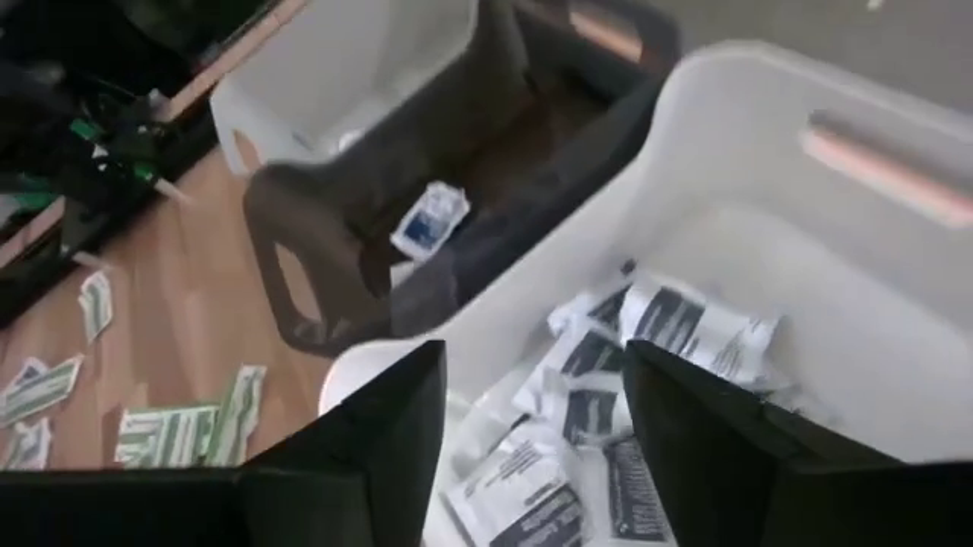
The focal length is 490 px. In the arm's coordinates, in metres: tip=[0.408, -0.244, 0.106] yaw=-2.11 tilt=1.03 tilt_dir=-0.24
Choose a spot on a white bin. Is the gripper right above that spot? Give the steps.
White bin: pixel (809, 227)
Going straight down, the gripper lands at: (625, 438)
Offset right in the picture ≈ 0.080 m
Offset up in the picture ≈ 0.078 m
Picture right, in the arm's axes = (cos(yaw), sin(yaw)) = (cos(-2.11), sin(-2.11)) = (-0.513, -0.858)
Picture up, in the arm's axes = (-sin(yaw), cos(yaw)) = (0.858, -0.513)
Move = offset right · picture right + offset up · picture up = 0.080 · (-0.513, -0.858) + 0.078 · (0.858, -0.513) = (0.026, -0.109) m
New position = tip + move = (0.408, -0.244) + (0.026, -0.109) = (0.434, -0.353) m
Distance to move = √(0.026² + (-0.109)²) = 0.112 m
Lined up (within 0.02 m)? 0.112 ≥ 0.02, so no
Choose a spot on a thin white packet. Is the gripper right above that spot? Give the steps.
Thin white packet: pixel (718, 336)
Going straight down, the gripper lands at: (625, 438)
Offset right in the picture ≈ 0.037 m
Offset up in the picture ≈ 0.040 m
Picture right, in the arm's axes = (cos(yaw), sin(yaw)) = (cos(-2.11), sin(-2.11)) = (-0.513, -0.858)
Picture up, in the arm's axes = (-sin(yaw), cos(yaw)) = (0.858, -0.513)
Move = offset right · picture right + offset up · picture up = 0.037 · (-0.513, -0.858) + 0.040 · (0.858, -0.513) = (0.015, -0.052) m
New position = tip + move = (0.408, -0.244) + (0.015, -0.052) = (0.423, -0.296) m
Distance to move = √(0.015² + (-0.052)²) = 0.054 m
Lined up (within 0.02 m)? 0.054 ≥ 0.02, so no
